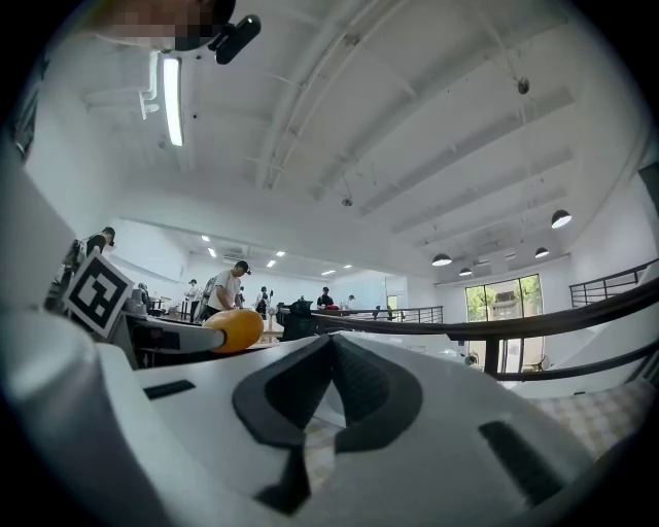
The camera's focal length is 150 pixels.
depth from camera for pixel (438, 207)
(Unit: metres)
3.76 m.
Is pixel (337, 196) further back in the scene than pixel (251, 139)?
Yep.
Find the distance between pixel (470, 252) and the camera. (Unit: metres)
Around 5.30 m.
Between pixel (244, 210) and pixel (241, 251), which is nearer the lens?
Pixel (244, 210) is in front.
